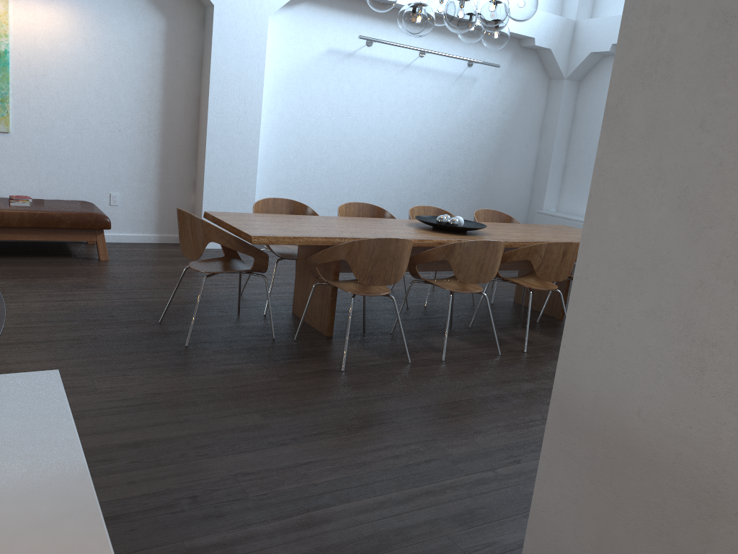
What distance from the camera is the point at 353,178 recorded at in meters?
8.21

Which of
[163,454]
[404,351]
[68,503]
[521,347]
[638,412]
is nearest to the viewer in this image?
[68,503]

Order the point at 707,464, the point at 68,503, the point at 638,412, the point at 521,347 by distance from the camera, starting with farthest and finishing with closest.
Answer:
the point at 521,347 > the point at 638,412 > the point at 707,464 > the point at 68,503

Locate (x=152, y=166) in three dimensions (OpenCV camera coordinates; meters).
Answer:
(-2.34, -1.19, 6.91)

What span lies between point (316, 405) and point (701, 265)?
2301 mm

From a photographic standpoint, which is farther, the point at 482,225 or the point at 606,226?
the point at 482,225

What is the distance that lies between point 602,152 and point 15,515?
5.01 feet

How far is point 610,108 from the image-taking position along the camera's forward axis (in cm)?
168

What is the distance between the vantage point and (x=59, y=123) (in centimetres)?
635

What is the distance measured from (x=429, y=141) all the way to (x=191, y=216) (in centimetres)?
528

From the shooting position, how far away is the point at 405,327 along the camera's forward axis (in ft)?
16.4

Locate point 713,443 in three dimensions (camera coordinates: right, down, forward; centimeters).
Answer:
(78, 38, 145)

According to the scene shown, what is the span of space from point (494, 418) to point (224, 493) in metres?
1.60

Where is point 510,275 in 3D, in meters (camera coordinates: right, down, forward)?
(1.68, -0.01, 7.59)

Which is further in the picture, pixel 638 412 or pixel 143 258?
pixel 143 258

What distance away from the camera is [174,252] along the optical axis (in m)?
6.72

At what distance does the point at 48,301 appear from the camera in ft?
15.1

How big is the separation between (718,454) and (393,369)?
8.82 feet

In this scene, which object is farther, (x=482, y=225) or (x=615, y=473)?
(x=482, y=225)

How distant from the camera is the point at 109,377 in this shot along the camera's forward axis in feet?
11.3

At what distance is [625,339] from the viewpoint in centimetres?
165

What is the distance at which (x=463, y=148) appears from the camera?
8996 mm

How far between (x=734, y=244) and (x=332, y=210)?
6926 millimetres
